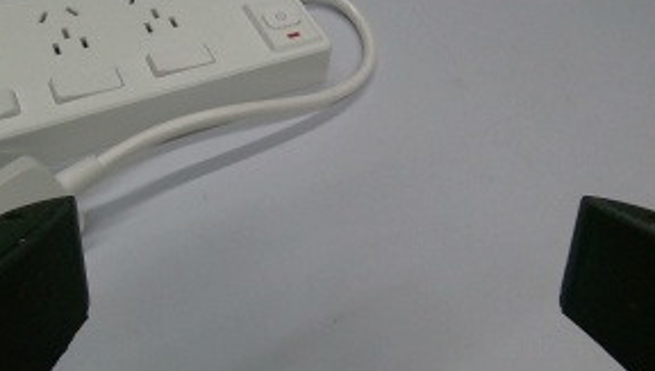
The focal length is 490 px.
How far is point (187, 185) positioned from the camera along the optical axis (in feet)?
0.720

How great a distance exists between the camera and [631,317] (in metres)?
0.082

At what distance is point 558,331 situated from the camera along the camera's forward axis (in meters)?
0.215

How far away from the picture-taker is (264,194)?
0.736ft

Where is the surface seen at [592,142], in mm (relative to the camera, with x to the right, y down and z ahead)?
(143, -23, 280)

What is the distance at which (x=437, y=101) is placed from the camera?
0.277 m

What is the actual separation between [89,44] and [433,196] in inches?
6.96

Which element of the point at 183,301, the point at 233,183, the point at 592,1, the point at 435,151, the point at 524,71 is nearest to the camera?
the point at 183,301

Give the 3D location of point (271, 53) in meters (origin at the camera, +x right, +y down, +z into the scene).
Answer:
(-0.028, -0.064, 0.241)

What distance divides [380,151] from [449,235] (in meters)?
0.053

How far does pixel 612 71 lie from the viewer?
319 millimetres

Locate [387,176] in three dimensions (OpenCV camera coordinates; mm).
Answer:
(29, -4, 243)

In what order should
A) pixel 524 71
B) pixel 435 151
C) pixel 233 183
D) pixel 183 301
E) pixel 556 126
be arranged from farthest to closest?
pixel 524 71 → pixel 556 126 → pixel 435 151 → pixel 233 183 → pixel 183 301

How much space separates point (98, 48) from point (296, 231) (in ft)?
0.408

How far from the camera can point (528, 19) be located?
0.334 m

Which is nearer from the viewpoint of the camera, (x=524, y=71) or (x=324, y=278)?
(x=324, y=278)

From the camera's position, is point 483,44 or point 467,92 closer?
point 467,92

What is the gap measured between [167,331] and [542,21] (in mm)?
300

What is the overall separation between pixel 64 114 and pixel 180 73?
0.175 ft

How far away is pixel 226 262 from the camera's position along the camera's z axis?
203mm

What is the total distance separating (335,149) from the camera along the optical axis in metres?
0.247

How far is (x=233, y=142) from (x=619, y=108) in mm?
226

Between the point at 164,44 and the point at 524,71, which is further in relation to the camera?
the point at 524,71
